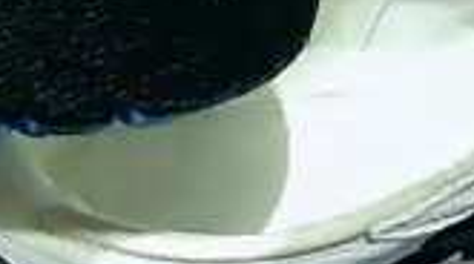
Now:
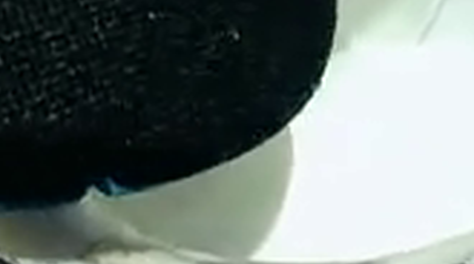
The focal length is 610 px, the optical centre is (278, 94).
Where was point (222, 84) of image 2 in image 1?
moved
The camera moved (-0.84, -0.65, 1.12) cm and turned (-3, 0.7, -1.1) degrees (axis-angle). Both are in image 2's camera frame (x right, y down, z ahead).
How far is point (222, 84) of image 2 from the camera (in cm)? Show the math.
In image 1: it moved, so can't triangulate
Depth by eye ≈ 6.9 cm
